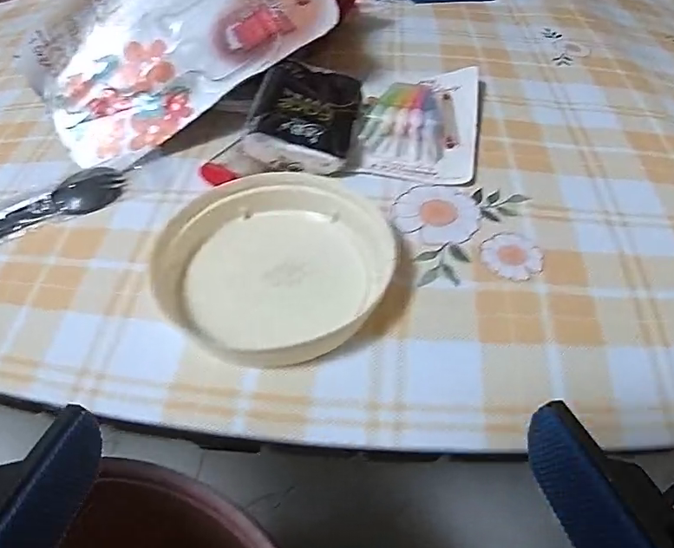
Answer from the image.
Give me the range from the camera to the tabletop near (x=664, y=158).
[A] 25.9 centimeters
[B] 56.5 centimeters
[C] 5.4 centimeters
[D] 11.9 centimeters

[A] 25.9 centimeters

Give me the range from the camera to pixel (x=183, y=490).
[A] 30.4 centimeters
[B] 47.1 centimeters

[A] 30.4 centimeters

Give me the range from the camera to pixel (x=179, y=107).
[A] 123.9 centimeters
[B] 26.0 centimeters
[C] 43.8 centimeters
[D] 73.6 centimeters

[B] 26.0 centimeters

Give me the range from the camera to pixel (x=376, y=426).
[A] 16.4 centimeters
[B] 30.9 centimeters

[A] 16.4 centimeters

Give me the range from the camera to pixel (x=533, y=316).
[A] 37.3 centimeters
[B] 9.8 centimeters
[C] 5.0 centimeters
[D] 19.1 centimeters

[D] 19.1 centimeters

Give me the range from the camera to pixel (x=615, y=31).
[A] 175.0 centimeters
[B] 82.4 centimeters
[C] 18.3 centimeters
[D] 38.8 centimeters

[D] 38.8 centimeters

